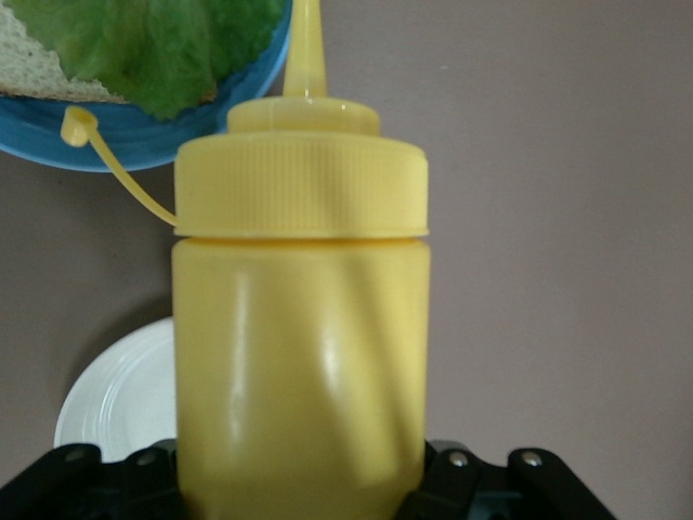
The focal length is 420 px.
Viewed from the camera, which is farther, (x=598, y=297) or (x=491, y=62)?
(x=598, y=297)

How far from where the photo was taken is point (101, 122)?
214mm

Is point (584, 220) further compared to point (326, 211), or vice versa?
point (584, 220)

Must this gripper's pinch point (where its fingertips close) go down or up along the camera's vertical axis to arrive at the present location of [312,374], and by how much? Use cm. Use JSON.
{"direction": "up", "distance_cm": 3.8}

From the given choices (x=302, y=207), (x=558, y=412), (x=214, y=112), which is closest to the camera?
(x=302, y=207)

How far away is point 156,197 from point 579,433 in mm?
378

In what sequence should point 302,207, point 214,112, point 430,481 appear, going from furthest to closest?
1. point 214,112
2. point 430,481
3. point 302,207

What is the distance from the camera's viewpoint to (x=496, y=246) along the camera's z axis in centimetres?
28.7

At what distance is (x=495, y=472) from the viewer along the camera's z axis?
0.104 meters

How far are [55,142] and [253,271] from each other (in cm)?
19.1

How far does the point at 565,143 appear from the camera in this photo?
275 millimetres

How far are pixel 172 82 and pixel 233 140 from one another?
14.8 cm

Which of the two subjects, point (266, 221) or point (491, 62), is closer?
point (266, 221)

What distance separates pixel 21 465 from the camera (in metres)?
0.268

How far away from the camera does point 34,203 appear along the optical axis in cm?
22.6

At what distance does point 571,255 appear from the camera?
0.301 metres

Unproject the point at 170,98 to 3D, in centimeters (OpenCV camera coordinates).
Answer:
(-8.6, -7.9, 20.1)

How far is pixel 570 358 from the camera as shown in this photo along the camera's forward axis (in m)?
0.329

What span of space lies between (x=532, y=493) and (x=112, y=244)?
0.238 meters

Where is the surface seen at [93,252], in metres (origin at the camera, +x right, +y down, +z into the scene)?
(-0.147, -0.005, 0.238)

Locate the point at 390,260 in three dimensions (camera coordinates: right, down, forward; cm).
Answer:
(0.8, 0.0, 8.4)

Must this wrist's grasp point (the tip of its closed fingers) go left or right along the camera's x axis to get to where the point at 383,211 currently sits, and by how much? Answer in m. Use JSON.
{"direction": "right", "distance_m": 0.018}

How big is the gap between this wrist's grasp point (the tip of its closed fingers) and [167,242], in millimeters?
144

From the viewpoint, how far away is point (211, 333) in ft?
0.271

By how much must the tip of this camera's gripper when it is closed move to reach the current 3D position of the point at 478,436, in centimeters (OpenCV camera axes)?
(11.4, 8.0, 17.1)

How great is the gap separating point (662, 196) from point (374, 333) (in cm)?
31.7

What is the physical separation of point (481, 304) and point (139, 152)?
0.773 ft
